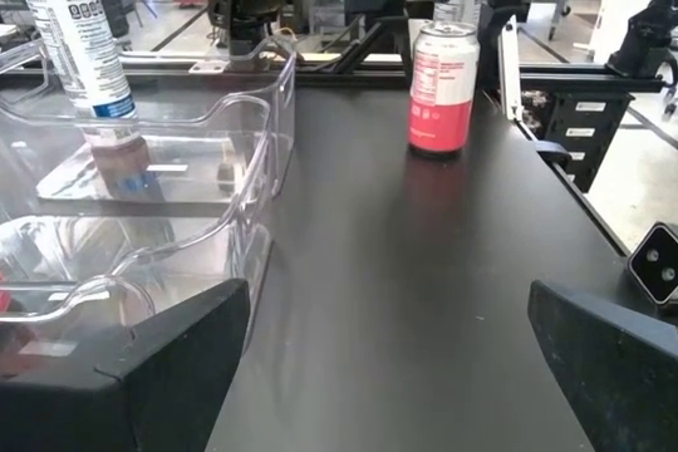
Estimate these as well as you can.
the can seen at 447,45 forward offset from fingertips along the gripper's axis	32.9 cm.
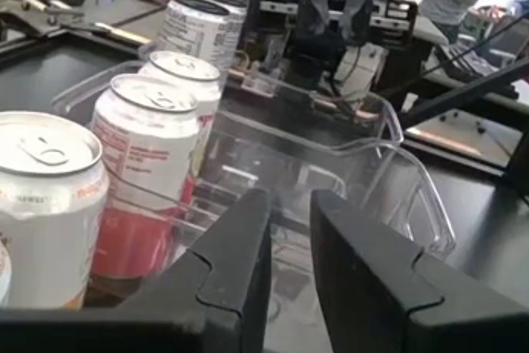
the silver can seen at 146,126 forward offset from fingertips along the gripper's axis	17.8 cm.
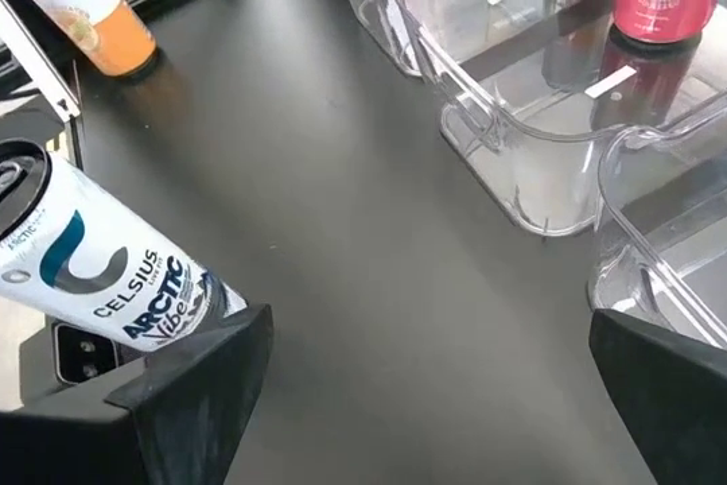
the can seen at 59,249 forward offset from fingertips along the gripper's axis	5.5 cm.
